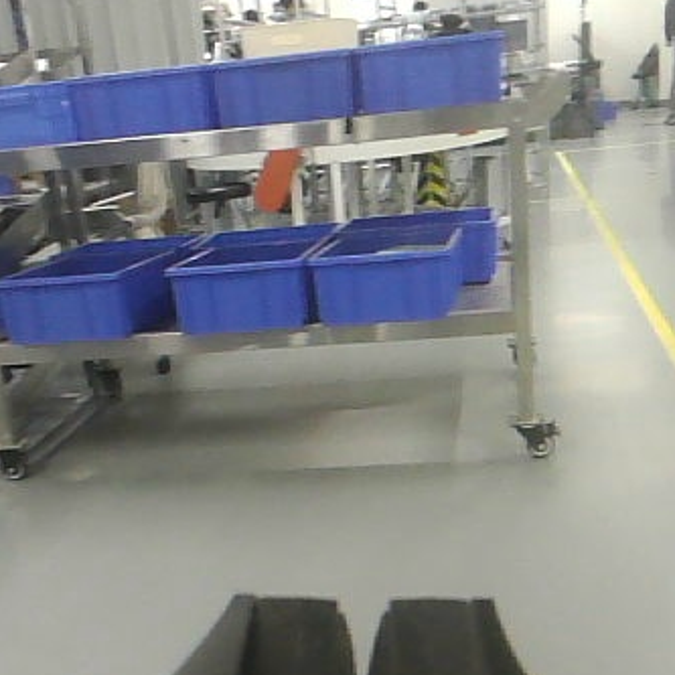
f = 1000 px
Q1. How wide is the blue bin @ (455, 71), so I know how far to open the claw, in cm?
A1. 13.8 cm

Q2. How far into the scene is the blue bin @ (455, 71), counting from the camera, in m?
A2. 2.191 m

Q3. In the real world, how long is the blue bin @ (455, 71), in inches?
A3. 12.3 in

